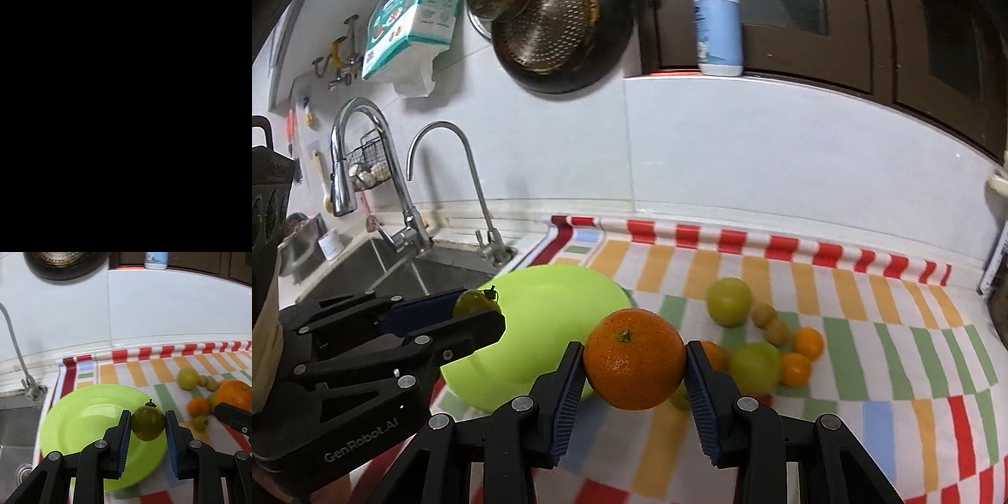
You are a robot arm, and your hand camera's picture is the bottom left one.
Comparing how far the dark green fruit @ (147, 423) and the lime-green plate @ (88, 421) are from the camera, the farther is the lime-green plate.
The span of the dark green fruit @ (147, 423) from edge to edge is 2.7 cm.
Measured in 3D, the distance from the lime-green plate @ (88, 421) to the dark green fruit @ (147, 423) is 19.2 cm.
